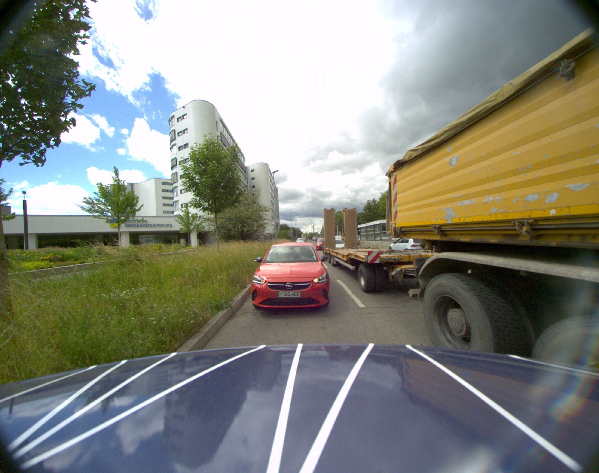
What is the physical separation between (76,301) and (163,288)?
151cm

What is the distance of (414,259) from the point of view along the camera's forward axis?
574 centimetres

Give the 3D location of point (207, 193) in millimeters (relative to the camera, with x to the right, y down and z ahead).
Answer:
(-4613, -2227, 10404)

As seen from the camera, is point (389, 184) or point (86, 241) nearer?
point (389, 184)

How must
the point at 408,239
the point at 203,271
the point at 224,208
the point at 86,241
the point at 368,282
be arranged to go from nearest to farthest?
the point at 408,239
the point at 368,282
the point at 203,271
the point at 224,208
the point at 86,241

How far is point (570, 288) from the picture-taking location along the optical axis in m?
1.46

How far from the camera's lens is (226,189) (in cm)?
1136

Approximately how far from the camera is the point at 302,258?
20.1ft

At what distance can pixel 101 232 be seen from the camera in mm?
33125

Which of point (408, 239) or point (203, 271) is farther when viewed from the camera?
point (203, 271)

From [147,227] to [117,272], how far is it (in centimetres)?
3432

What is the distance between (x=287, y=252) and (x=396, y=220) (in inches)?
119

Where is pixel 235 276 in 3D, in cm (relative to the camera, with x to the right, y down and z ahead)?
(-209, 122, 678)

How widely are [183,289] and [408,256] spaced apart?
6.47 m

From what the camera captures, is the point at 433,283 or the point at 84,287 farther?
the point at 84,287

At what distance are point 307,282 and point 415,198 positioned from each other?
2.39 meters

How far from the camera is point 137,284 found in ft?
17.0

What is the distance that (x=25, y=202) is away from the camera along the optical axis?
18.3 m

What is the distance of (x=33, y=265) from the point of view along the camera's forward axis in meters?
10.3

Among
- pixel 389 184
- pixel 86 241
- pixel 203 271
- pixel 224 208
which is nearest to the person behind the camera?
pixel 389 184

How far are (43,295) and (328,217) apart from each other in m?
12.6

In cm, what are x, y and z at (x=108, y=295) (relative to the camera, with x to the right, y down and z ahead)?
(-450, 133, 492)

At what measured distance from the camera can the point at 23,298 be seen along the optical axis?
475 centimetres
